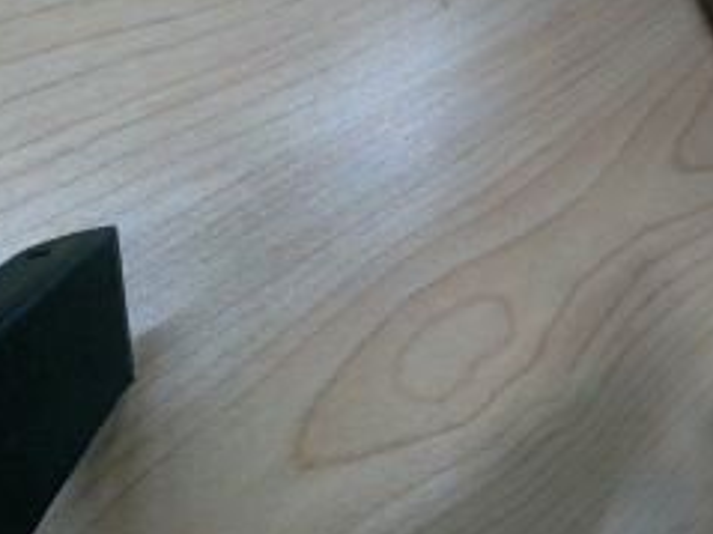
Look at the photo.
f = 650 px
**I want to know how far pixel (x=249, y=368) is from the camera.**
Around 10.5 centimeters.

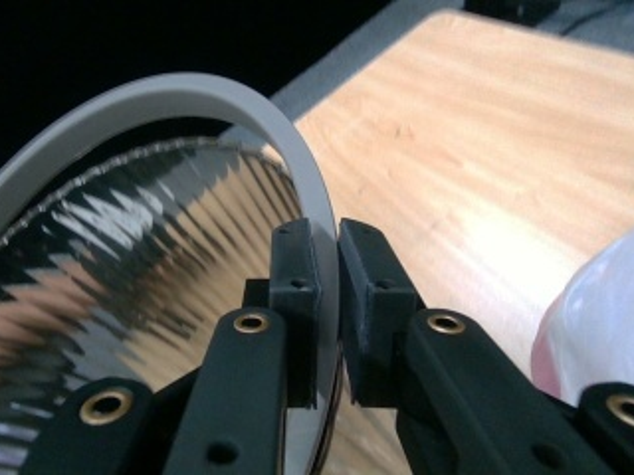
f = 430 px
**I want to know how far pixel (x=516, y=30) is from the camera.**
Around 54.0 centimeters.

